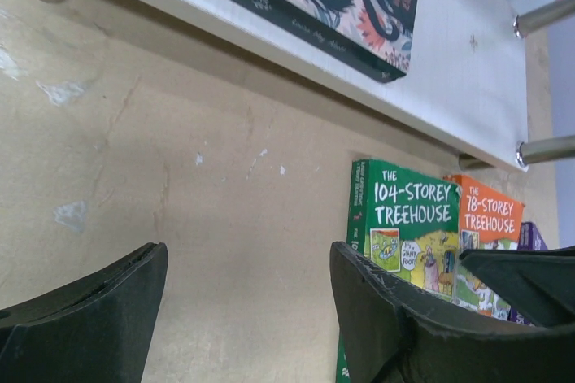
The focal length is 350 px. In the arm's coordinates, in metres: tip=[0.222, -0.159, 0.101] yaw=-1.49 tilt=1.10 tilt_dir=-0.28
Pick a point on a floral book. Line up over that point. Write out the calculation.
Floral book: pixel (357, 24)
Where the gripper would land: (171, 248)
Error right in the picture ≈ 0.076 m
Error up in the picture ≈ 0.133 m
Picture right, in the arm's axes = (cos(yaw), sin(yaw)) = (cos(-1.49), sin(-1.49)) = (0.081, -0.997)
Picture up, in the arm's axes = (-sin(yaw), cos(yaw)) = (0.997, 0.081)
Move = error right × picture right + error up × picture up = 0.076 × (0.081, -0.997) + 0.133 × (0.997, 0.081) = (0.139, -0.065) m
New position = tip + move = (0.222, -0.159) + (0.139, -0.065) = (0.361, -0.224) m
Distance to move = √(0.139² + (-0.065)²) = 0.153 m
Lined up already (within 0.02 m)? 0.153 ≥ 0.02, so no
